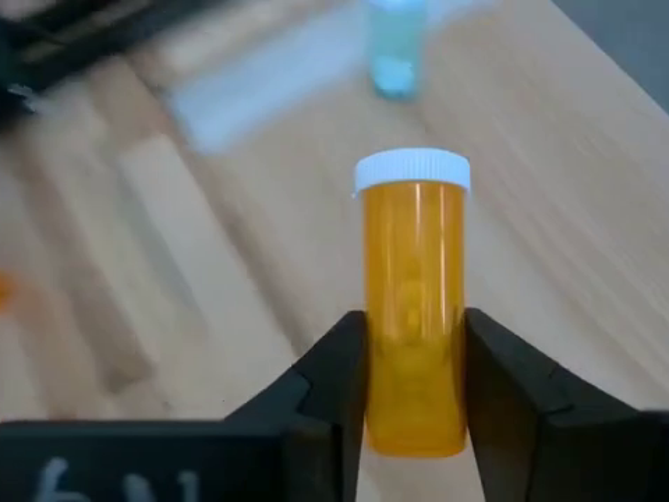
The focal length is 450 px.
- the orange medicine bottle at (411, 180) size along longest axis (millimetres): 63
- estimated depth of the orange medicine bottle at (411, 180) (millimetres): 94
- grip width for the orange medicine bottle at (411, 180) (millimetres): 20
